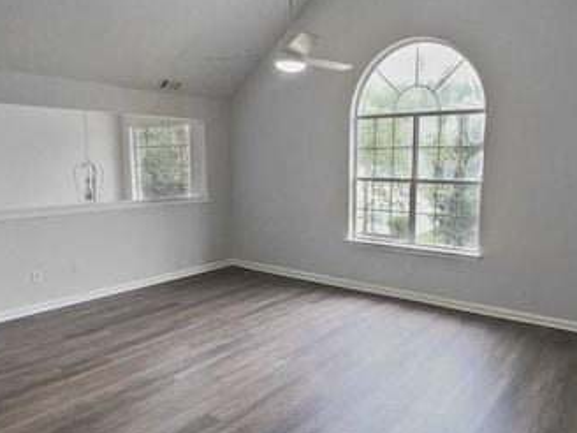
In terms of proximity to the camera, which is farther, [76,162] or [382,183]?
[76,162]

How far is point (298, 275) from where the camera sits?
241 inches

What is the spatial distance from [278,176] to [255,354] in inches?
113

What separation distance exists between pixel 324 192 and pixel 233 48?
6.73 ft

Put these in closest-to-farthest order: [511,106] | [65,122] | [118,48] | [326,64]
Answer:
[326,64] < [511,106] < [118,48] < [65,122]

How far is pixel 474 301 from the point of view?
4571 millimetres

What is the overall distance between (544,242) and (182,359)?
3.33 m

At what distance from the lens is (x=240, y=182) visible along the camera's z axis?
21.9ft

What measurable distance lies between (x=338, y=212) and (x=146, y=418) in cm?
328

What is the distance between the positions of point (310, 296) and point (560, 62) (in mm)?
3436

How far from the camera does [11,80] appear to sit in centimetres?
472

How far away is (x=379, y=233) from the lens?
5394 mm

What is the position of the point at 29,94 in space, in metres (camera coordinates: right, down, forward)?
(-2.46, -1.18, 4.85)

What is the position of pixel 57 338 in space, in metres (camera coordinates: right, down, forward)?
(-1.95, 1.06, 4.31)

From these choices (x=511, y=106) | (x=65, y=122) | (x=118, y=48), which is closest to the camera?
(x=511, y=106)

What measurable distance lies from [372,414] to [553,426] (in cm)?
107

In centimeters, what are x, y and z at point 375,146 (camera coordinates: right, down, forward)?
(104, -80, 529)

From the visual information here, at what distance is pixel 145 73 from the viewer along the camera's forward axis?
5.46 metres

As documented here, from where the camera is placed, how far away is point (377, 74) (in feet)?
16.9

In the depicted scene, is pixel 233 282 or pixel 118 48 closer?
pixel 118 48

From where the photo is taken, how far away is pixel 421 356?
11.8 ft

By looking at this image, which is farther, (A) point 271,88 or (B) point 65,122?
(B) point 65,122

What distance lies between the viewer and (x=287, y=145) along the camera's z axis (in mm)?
5987
